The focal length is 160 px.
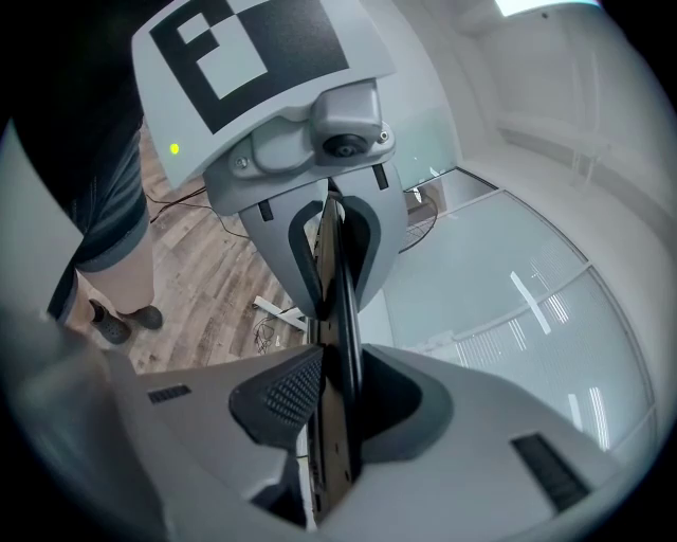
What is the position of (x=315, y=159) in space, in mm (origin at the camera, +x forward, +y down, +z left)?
(90, -67, 15)

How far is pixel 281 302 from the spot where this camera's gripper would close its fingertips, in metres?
1.27

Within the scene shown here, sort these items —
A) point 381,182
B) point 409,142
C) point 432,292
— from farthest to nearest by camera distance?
point 409,142
point 432,292
point 381,182

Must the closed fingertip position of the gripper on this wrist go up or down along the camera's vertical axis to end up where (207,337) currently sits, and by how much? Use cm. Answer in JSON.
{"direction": "down", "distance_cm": 33.3}

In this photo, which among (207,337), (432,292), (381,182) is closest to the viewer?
(381,182)

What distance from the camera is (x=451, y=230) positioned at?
1186 mm

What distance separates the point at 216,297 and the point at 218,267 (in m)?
0.21

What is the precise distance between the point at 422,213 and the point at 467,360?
97.3 centimetres

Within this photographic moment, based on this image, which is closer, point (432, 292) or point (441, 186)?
point (432, 292)

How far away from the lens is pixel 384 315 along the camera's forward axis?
1075 mm

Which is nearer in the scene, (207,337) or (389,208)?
(389,208)

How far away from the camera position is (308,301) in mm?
129

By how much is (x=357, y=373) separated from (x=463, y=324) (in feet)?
3.45

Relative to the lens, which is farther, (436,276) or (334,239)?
(436,276)

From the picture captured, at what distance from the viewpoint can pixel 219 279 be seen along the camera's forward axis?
867 mm

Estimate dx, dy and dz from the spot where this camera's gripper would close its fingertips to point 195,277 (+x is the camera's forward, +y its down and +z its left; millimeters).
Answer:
(624, 18, 828)

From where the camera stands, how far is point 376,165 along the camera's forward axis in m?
0.10

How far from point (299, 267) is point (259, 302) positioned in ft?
3.45

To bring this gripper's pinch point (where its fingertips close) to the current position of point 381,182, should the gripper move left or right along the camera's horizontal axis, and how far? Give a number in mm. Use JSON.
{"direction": "right", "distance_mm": 37}

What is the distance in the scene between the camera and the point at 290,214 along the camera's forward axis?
10.4 cm

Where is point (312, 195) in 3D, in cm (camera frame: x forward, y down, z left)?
(10.2, -4.7, 1.9)

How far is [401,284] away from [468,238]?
657 millimetres

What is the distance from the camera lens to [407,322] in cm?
99.7

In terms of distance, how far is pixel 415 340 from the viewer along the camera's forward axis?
2.949 ft

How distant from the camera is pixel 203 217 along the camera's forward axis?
2.893 ft

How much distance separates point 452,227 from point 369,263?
4.832 feet

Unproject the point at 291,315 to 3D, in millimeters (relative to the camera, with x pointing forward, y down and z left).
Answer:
(1131, 376, 362)
